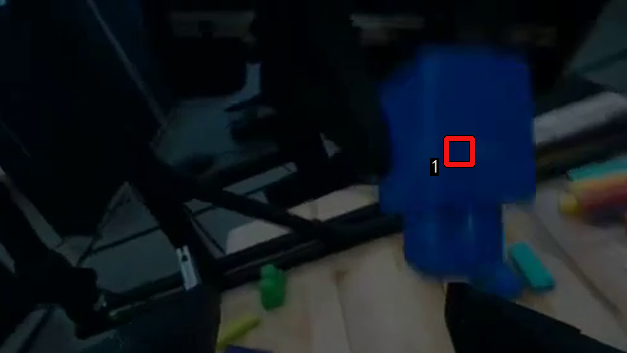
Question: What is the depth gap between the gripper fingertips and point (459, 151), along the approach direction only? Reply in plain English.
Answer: The axial distance from the jaws to point (459, 151) is 0.3 inches.

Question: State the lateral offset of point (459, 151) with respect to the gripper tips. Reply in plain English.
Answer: Compared with the fingertips, point (459, 151) sits off to the side by 1.2 inches right.

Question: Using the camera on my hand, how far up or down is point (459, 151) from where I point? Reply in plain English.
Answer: Measured in the wrist cam image, point (459, 151)'s vertical distance from the end effector's aim line is 1.5 inches up.

